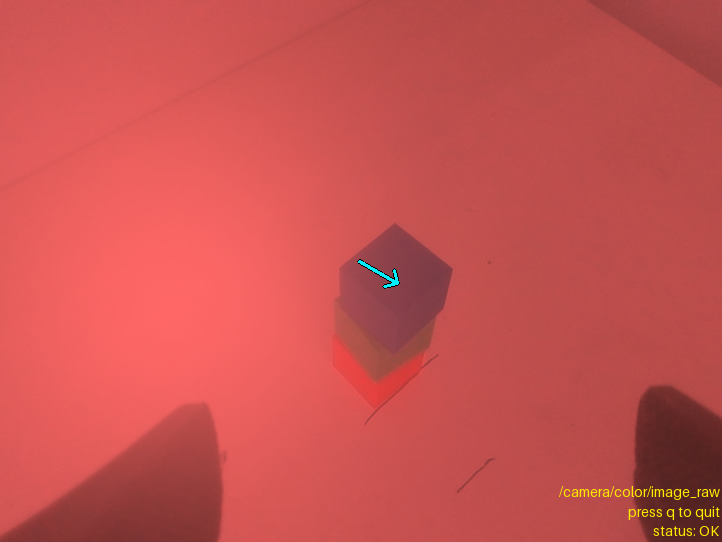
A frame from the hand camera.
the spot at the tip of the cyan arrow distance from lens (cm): 41
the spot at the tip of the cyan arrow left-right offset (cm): left 1
